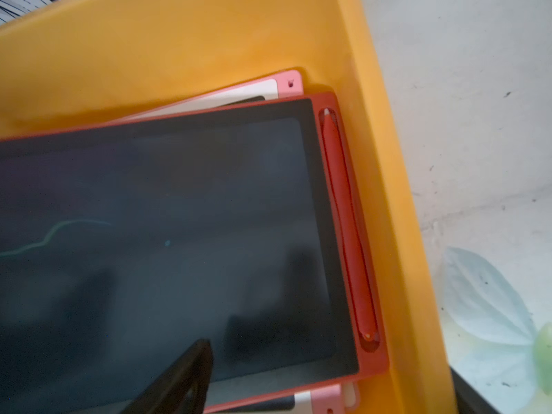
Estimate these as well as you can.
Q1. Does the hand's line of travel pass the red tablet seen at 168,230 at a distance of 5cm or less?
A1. No.

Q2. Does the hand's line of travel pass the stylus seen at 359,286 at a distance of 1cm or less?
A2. No.

